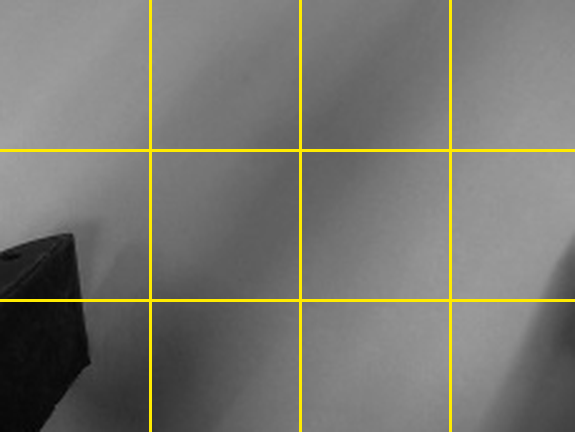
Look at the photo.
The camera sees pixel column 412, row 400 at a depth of 9 centimetres.
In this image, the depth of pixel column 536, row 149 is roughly 11 centimetres.
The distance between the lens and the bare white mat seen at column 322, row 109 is 11 centimetres.
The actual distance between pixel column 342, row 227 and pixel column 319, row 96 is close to 3 centimetres.
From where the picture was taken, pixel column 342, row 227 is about 10 centimetres away.
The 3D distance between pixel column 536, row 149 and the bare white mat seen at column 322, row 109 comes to 4 centimetres.
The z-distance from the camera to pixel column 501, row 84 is 11 centimetres.
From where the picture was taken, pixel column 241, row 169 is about 10 centimetres away.
